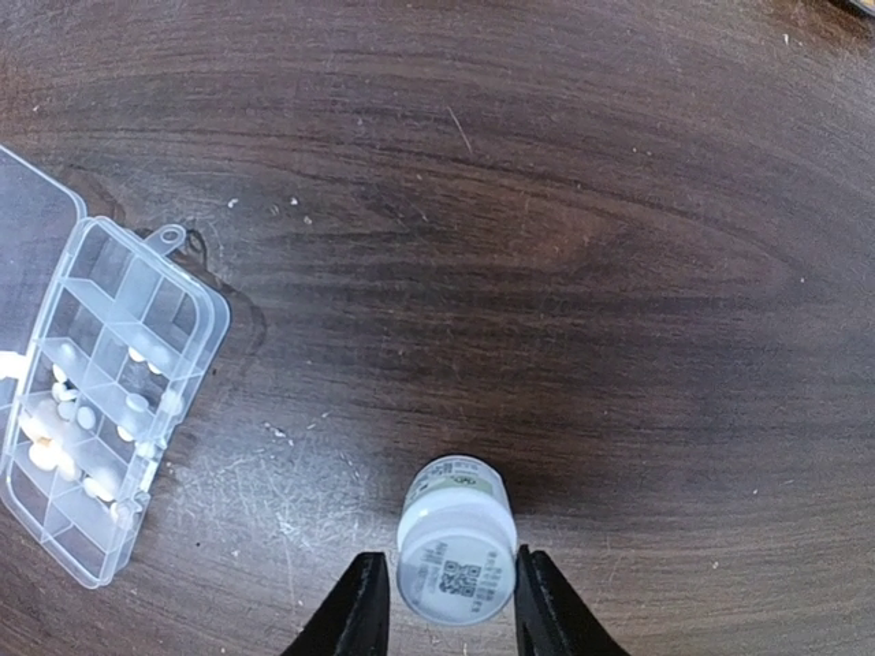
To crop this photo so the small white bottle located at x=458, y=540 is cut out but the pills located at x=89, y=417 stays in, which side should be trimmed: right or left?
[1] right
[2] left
1
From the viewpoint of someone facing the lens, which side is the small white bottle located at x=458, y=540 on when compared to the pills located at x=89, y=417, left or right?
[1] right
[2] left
2
